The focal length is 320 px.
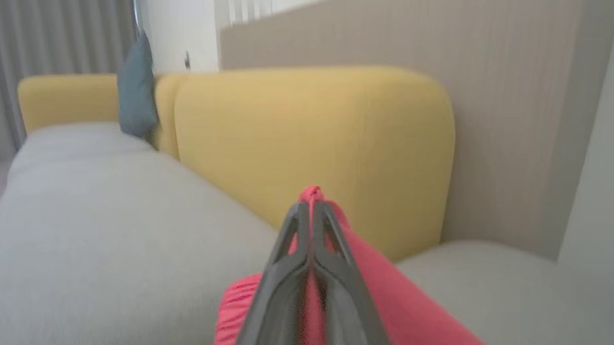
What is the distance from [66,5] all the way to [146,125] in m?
2.139

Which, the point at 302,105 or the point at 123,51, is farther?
the point at 123,51

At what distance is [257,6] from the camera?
1.682 m

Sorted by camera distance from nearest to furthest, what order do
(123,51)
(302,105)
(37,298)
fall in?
(37,298) → (302,105) → (123,51)

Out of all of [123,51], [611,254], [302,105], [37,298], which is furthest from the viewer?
[123,51]

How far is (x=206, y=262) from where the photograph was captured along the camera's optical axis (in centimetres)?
54.4

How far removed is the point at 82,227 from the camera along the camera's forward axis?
630 mm

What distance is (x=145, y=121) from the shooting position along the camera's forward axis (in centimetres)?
156.2

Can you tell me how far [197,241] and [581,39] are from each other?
0.758 meters

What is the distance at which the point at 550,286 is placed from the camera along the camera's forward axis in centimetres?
44.9

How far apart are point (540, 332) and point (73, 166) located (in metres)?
1.312

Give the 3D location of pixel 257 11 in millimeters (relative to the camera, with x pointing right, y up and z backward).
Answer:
(-254, 824, -1671)

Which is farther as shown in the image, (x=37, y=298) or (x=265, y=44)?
(x=265, y=44)

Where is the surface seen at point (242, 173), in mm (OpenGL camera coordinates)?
(-176, -2, -886)

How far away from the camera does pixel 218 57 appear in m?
1.682

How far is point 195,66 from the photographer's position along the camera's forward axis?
1.978 metres

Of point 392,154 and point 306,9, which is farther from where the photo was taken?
point 306,9

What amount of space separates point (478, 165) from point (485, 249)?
0.187 metres

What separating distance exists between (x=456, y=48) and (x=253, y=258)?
1.961ft

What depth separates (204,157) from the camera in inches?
44.29

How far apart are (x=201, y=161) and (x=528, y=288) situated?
1.022m

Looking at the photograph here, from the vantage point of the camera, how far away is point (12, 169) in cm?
128.0

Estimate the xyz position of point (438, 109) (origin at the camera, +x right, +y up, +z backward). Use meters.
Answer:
(0.254, 0.123, -0.627)
